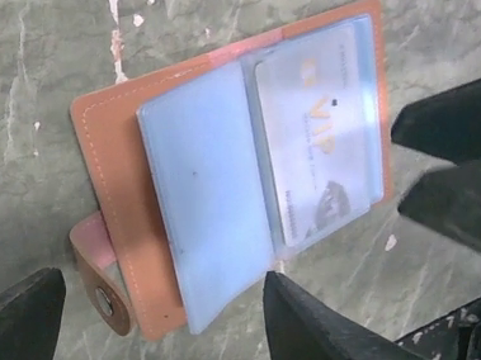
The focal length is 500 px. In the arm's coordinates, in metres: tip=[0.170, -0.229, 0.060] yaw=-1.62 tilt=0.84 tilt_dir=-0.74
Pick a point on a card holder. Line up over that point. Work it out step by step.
Card holder: at (152, 289)
Where the gripper would land: (111, 246)
Error right in the picture ≈ 0.017 m
Error up in the picture ≈ -0.021 m
Picture right, in the arm's axes = (cos(yaw), sin(yaw)) = (cos(-1.62), sin(-1.62)) = (-0.049, -0.999)
Picture up, in the arm's axes = (-sin(yaw), cos(yaw)) = (0.999, -0.049)
Move = error right × picture right + error up × picture up = 0.017 × (-0.049, -0.999) + (-0.021) × (0.999, -0.049) = (-0.022, -0.016) m
Goal = tip + move = (0.170, -0.229) + (-0.022, -0.016) = (0.148, -0.245) m
Distance to move = √((-0.022)² + (-0.016)²) = 0.027 m
Lined up to begin with (within 0.02 m)? 0.027 ≥ 0.02, so no
